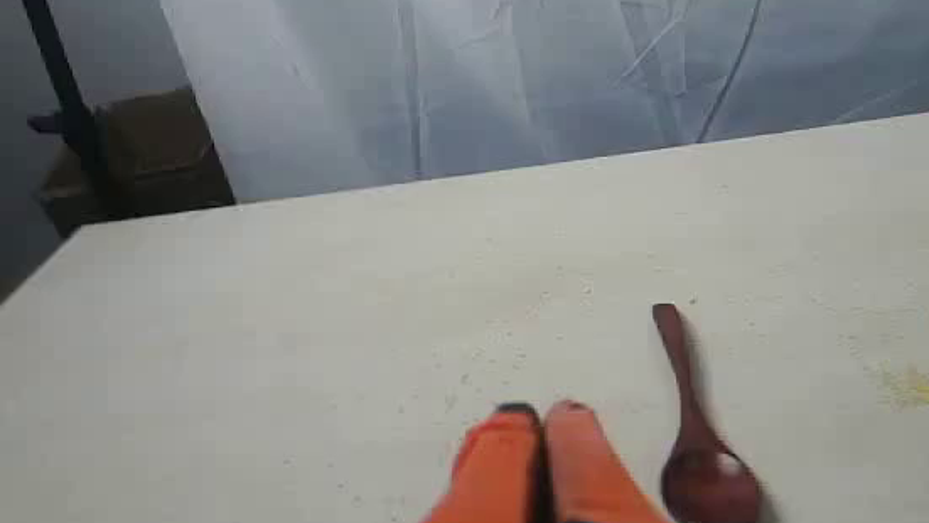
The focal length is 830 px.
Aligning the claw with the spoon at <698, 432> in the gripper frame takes 7.3 centimeters right and 14.6 centimeters down.
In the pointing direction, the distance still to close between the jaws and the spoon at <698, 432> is 22.8 centimeters.
